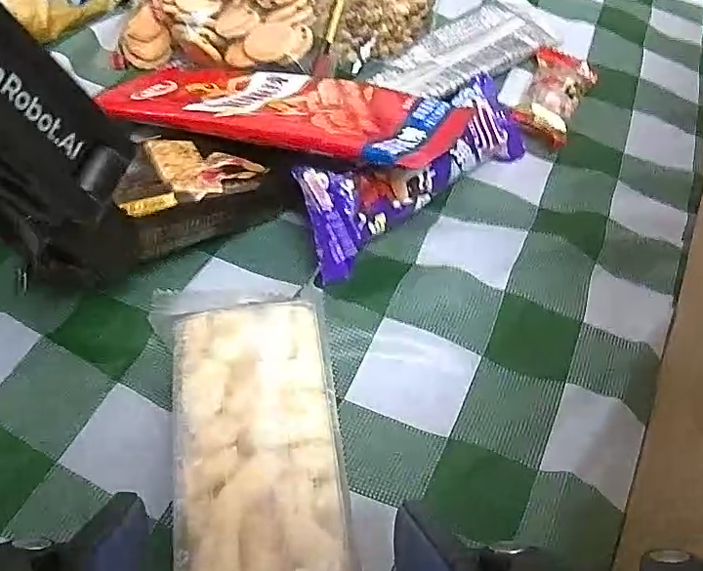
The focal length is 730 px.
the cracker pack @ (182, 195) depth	23 cm.
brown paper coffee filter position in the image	Brown paper coffee filter not found.
